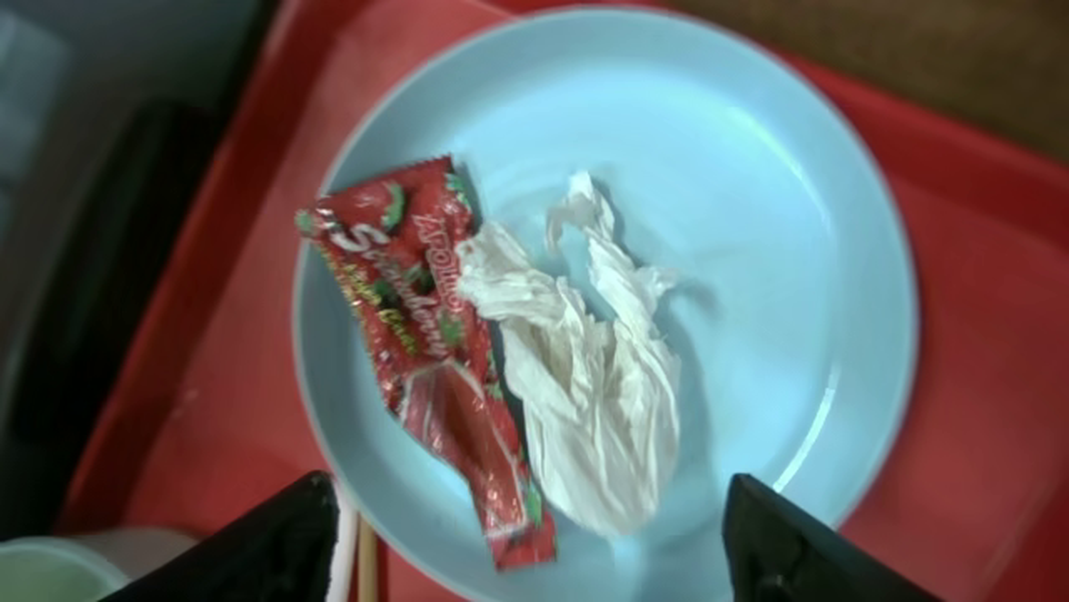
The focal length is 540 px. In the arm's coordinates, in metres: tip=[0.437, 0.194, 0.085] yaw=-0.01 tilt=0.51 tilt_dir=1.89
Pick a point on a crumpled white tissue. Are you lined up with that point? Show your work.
Crumpled white tissue: at (583, 393)
Going straight down, the gripper lands at: (571, 427)
Gap right in the image ≈ 0.004 m
Gap up in the image ≈ 0.010 m
Image right, in the arm's axes = (cos(yaw), sin(yaw)) = (cos(-0.01), sin(-0.01)) = (1.000, -0.010)
Image up, in the arm's axes = (-sin(yaw), cos(yaw)) = (0.010, 1.000)
Move = gap right · image right + gap up · image up = 0.004 · (1.000, -0.010) + 0.010 · (0.010, 1.000) = (0.004, 0.010) m
New position = tip + move = (0.437, 0.194) + (0.004, 0.010) = (0.441, 0.204) m
Length of the move = √(0.004² + 0.010²) = 0.011 m
Lined up (within 0.02 m)? 0.011 < 0.02, so yes
